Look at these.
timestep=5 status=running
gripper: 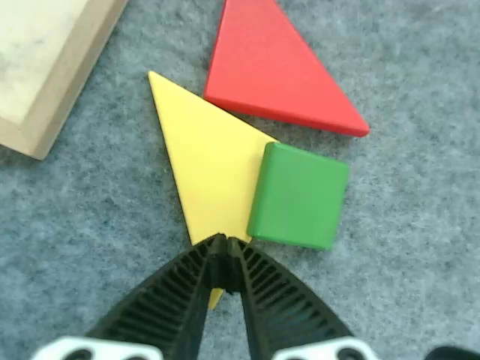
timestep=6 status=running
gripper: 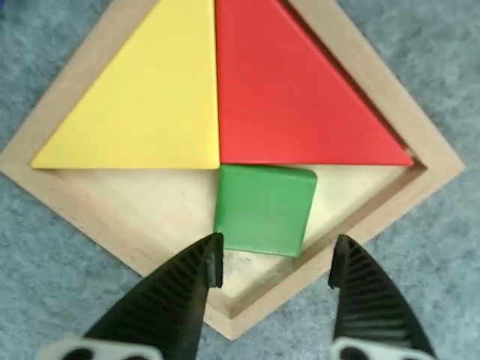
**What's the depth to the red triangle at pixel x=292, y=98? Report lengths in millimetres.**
111

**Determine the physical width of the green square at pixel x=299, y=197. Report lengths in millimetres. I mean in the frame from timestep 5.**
33

